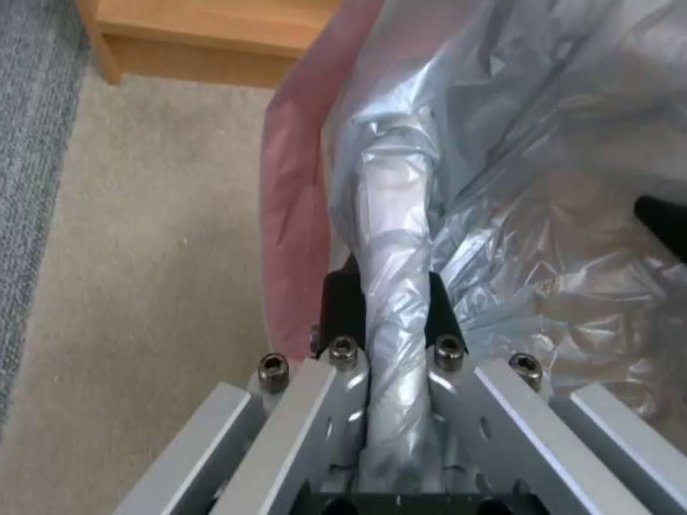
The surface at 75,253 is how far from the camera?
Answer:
36.8 cm.
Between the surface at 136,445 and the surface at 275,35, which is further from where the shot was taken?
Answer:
The surface at 275,35.
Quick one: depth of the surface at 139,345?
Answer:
35.5 cm.
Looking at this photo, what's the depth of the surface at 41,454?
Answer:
31.2 cm.
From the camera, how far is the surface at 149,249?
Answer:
38.5 cm.
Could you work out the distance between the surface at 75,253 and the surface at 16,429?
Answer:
13.1 cm.
